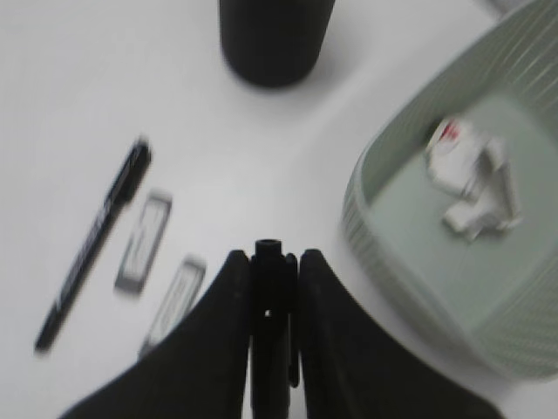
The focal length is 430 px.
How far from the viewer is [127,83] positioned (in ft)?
1.059

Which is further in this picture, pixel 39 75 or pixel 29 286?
pixel 39 75

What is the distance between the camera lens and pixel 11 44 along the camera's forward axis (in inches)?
12.91

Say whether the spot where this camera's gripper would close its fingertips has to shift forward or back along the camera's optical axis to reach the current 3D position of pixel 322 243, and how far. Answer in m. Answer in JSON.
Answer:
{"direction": "forward", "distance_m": 0.184}

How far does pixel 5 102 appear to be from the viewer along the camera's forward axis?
31.5cm

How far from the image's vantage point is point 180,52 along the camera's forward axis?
0.331 m

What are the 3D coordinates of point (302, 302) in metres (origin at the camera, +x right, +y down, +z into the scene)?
(0.005, 0.026, 0.104)

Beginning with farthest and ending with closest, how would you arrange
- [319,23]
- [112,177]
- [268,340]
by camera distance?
[112,177]
[319,23]
[268,340]

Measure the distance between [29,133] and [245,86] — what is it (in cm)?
15.9

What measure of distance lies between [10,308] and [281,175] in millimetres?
200

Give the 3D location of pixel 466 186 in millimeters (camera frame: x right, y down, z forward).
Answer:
(135, -5, 314)

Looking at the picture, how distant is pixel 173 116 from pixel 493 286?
26.1 centimetres

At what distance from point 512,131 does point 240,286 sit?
1.022 feet

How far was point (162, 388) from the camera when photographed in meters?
0.062

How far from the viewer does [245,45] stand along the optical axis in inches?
11.57

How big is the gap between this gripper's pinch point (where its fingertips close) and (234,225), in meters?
0.185

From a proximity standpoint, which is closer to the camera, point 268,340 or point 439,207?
point 268,340

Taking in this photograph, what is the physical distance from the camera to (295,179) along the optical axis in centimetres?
31.5

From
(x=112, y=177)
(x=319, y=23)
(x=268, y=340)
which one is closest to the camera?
(x=268, y=340)

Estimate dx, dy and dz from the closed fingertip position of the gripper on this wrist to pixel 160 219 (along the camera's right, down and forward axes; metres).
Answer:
(-0.080, -0.008, 0.169)

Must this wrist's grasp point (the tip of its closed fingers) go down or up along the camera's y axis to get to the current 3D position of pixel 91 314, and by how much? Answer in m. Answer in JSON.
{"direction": "down", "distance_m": 0.054}

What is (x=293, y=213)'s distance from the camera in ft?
1.014

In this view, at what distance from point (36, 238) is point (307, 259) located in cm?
25.0

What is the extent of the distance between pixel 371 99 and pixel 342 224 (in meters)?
0.103

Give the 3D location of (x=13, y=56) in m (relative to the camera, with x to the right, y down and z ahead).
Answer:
(-0.202, -0.104, 0.325)

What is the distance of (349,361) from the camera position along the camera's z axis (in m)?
0.069
